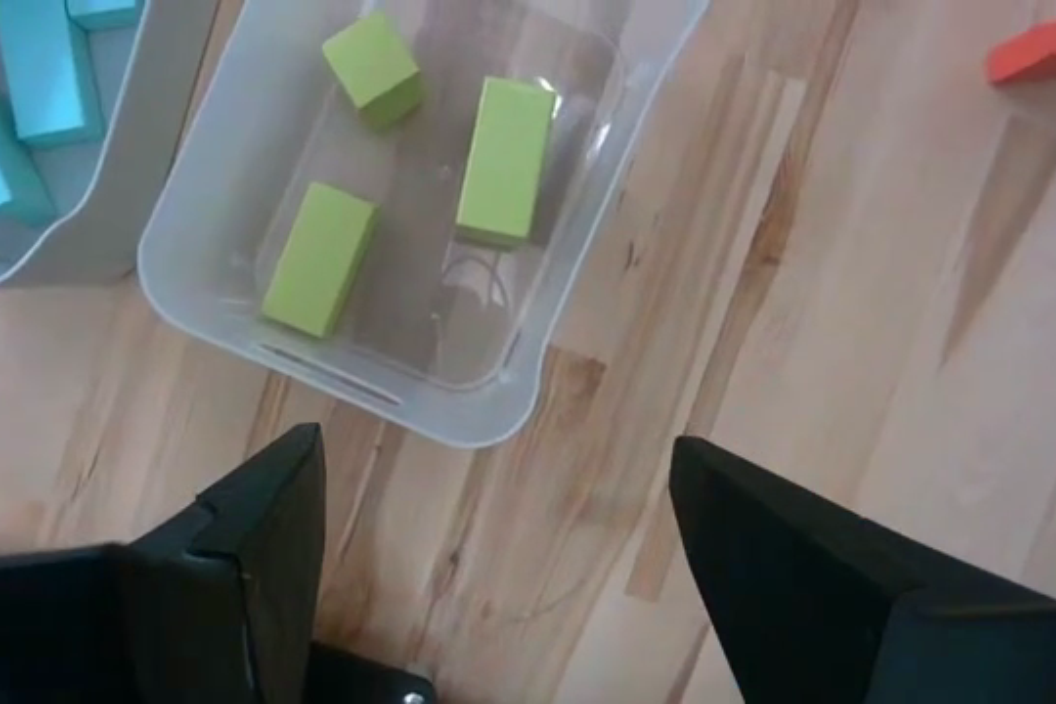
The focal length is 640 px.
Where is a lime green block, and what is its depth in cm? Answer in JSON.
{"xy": [329, 237], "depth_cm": 26.8}
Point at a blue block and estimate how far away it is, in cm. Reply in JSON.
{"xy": [6, 188], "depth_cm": 25.2}
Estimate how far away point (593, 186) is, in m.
0.290
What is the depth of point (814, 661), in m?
0.068
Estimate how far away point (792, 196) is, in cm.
29.3
